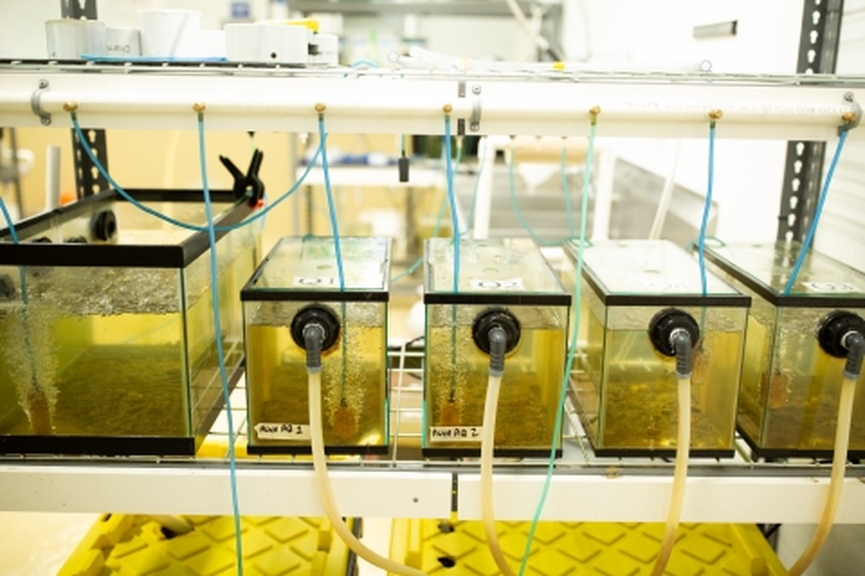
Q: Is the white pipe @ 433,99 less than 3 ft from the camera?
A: No.
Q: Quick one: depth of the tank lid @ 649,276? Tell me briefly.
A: The camera is separated from the tank lid @ 649,276 by 5.3 ft.
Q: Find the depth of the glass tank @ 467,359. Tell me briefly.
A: In this image, the depth of the glass tank @ 467,359 is roughly 5.1 ft.
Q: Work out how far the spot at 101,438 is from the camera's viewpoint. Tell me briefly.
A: In camera coordinates, the spot at 101,438 has a depth of 5.1 ft.
